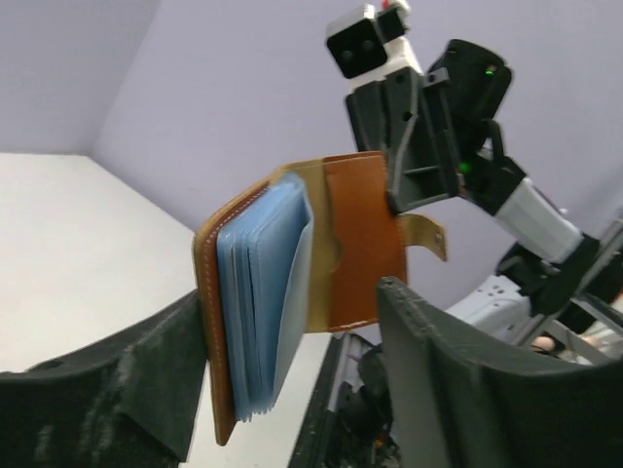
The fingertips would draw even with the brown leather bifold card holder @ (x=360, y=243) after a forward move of 5.3 centimetres.
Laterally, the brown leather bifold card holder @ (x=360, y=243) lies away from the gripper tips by 3.2 centimetres right.
